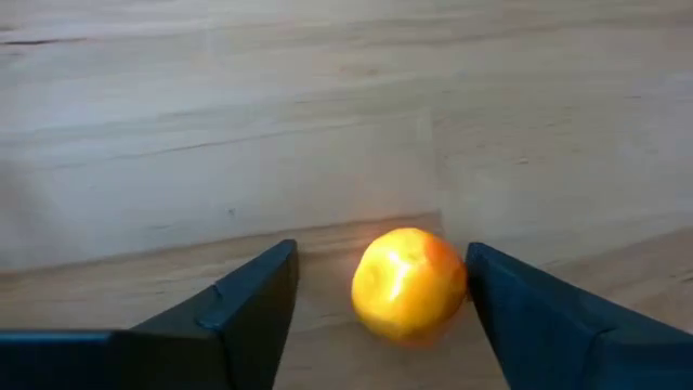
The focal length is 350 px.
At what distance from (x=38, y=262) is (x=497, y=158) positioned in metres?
0.140

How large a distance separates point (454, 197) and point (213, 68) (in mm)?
82

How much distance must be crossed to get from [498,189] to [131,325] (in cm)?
12.0

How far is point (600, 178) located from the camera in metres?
0.118

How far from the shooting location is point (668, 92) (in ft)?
0.390

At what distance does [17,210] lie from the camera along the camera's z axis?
96 millimetres

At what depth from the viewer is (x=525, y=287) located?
74 millimetres

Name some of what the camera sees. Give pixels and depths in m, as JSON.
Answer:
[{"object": "small orange fruit", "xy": [409, 283], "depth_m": 0.089}]

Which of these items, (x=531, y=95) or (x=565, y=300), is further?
(x=531, y=95)

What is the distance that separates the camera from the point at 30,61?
0.310 ft

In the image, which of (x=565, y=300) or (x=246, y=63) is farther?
(x=246, y=63)

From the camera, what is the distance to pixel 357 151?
10.7cm

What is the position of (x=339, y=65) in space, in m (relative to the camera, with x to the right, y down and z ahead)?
(-0.003, -0.040, 0.105)

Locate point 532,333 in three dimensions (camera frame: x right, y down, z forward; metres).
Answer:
(0.038, 0.028, 0.072)

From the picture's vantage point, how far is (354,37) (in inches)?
4.13

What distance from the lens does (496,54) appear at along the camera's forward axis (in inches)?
4.36

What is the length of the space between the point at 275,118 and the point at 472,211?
6.8 centimetres

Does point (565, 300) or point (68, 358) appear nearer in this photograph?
point (68, 358)
